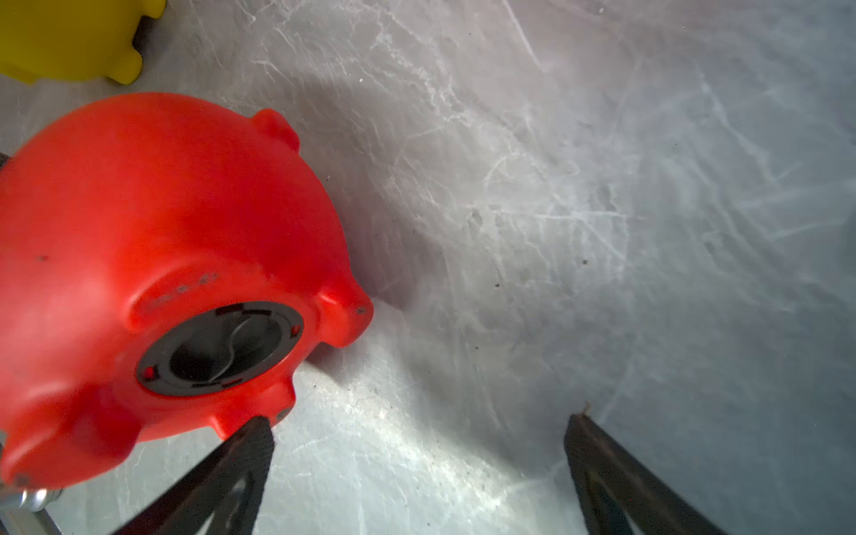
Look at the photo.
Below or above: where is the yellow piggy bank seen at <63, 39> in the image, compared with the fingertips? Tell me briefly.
In the image, the yellow piggy bank seen at <63, 39> is above the fingertips.
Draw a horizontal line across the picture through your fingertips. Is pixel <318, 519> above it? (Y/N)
N.
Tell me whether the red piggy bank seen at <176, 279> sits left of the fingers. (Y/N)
Y
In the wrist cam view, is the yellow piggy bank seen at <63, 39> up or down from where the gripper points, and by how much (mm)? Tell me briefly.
Offset is 120 mm up.
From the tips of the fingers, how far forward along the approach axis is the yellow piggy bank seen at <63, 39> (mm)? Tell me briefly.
The yellow piggy bank seen at <63, 39> is 161 mm ahead.
